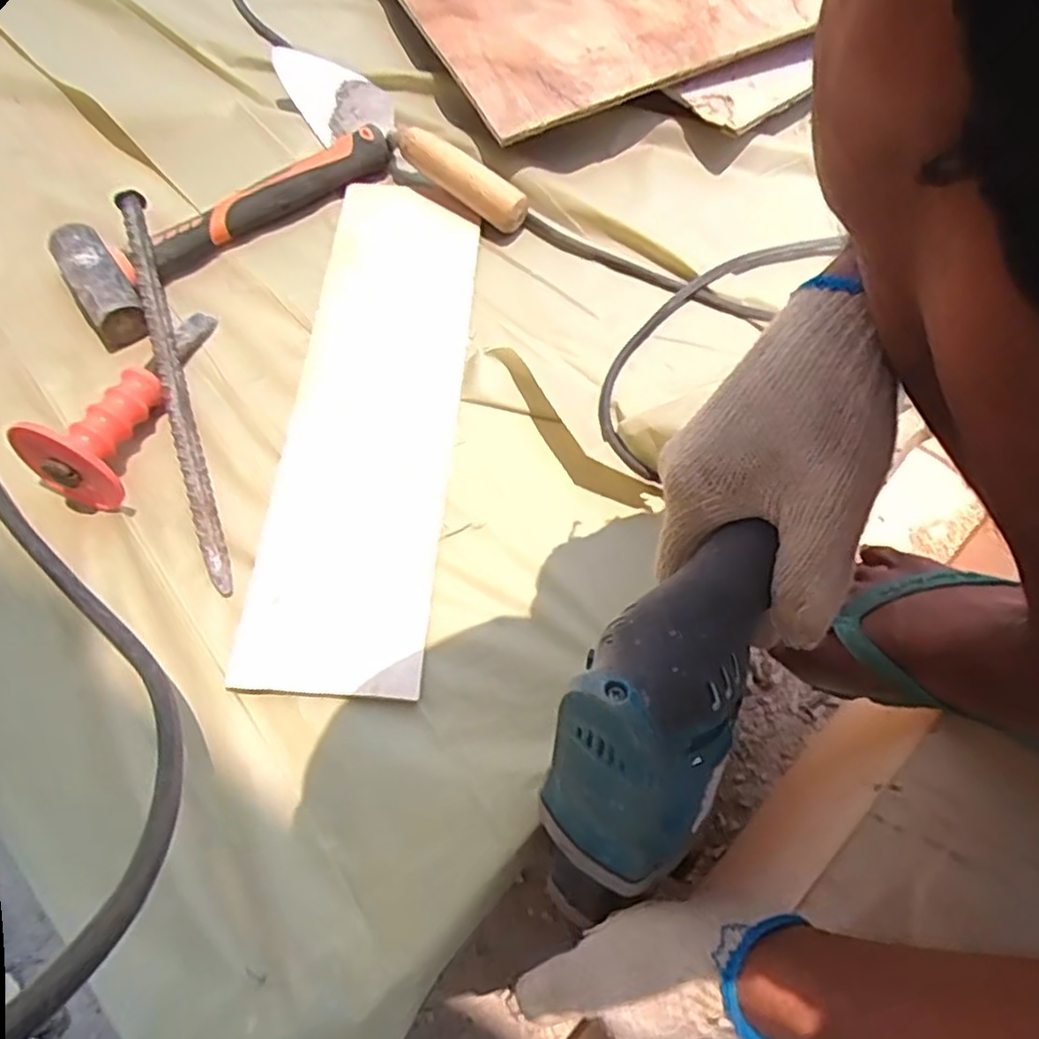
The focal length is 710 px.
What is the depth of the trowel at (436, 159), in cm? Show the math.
Opposite edges: (275, 72), (527, 200)
Actual size across the line of sight ≈ 24.2 cm
Apparent size = √((527 - 275)² + (200 - 72)²) = 283 px
Depth = focal length × actual size / apparent size = 710 × 24.2 / 283 = 60.7 cm
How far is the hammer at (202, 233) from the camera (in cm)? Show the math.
Opposite edges: (57, 268), (392, 158)
Actual size across the line of sight ≈ 28.5 cm
Apparent size = √((392 - 57)² + (268 - 158)²) = 353 px
Depth = focal length × actual size / apparent size = 710 × 28.5 / 353 = 57.3 cm
